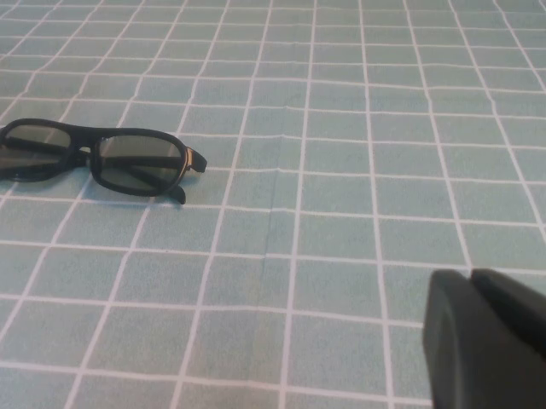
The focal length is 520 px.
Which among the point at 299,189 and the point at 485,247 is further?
the point at 299,189

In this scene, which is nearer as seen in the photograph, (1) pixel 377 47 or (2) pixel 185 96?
(2) pixel 185 96

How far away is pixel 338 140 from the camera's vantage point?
38.6 centimetres

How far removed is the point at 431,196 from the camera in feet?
1.10

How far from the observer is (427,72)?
0.46 meters

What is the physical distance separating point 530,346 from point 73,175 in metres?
0.34

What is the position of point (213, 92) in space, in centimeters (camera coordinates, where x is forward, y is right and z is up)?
(44.2, -4.9, 10.5)

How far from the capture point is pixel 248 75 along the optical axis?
18.27 inches

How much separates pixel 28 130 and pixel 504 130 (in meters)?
0.35

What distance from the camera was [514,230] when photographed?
31.2cm

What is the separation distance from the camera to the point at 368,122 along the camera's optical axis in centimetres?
40.3

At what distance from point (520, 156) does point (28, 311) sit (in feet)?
1.08

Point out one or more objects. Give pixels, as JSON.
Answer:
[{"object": "glasses", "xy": [93, 158]}]

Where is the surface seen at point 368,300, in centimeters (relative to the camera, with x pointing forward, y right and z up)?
(27.5, 5.2, -4.5)

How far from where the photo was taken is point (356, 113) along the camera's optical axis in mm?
412

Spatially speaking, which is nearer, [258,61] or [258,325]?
[258,325]

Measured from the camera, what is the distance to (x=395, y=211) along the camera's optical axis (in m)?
0.33

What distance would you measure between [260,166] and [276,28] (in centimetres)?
23.5
